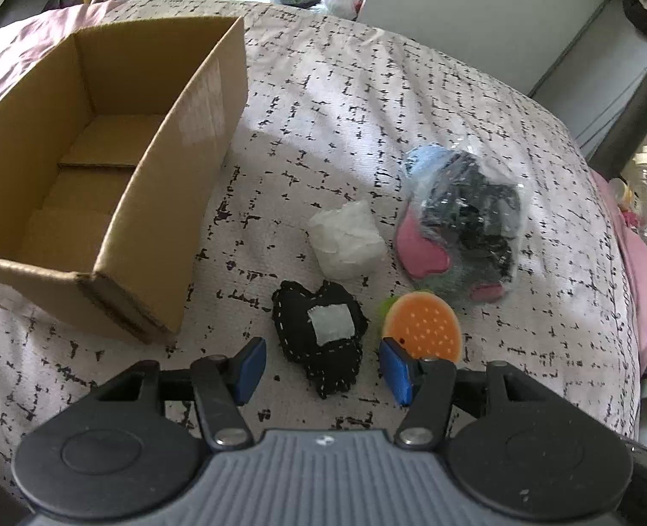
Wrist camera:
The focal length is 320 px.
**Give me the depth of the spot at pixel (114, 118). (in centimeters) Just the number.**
21.0

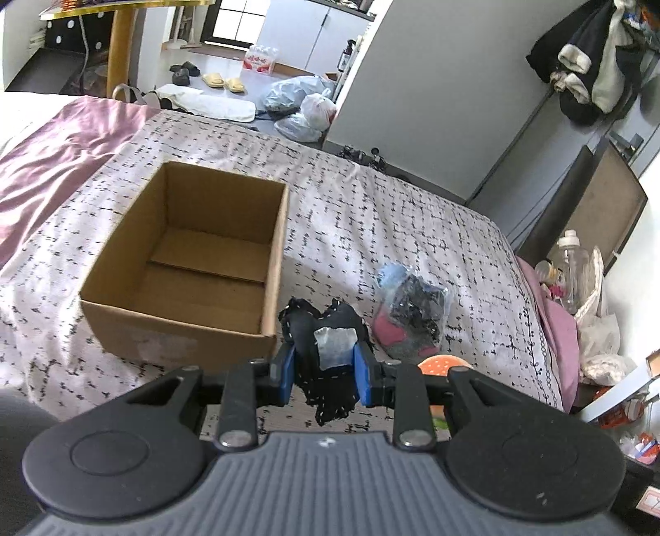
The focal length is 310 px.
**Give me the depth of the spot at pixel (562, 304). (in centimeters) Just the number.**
60.2

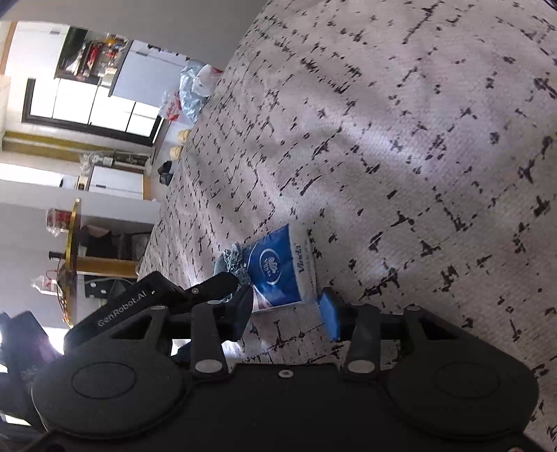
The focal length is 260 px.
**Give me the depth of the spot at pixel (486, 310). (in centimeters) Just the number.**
8.0

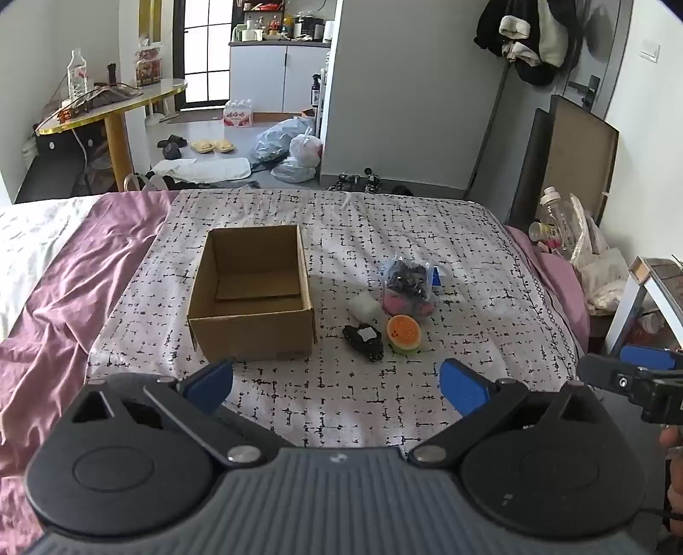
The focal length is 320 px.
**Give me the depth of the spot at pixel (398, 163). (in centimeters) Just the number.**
167.3

